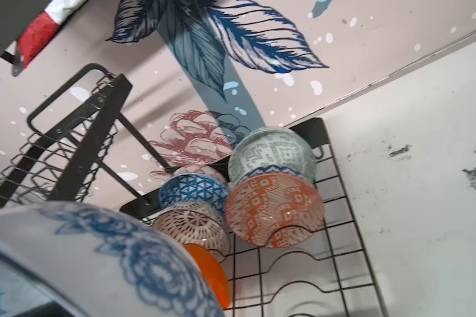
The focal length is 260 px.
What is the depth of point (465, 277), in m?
0.242
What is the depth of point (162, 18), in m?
0.419
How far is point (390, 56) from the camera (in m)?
0.444
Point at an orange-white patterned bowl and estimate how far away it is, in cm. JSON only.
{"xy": [274, 202], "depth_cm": 36.0}
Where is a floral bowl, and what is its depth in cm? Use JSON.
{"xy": [191, 222], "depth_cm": 34.6}
